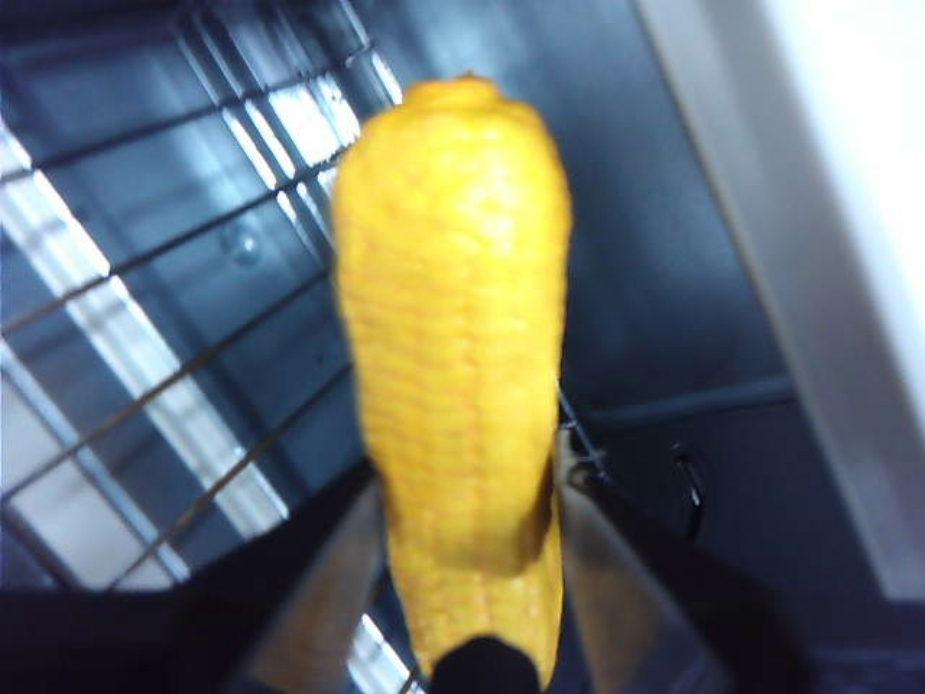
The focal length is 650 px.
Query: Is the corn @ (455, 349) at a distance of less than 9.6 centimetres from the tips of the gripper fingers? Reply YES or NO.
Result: YES
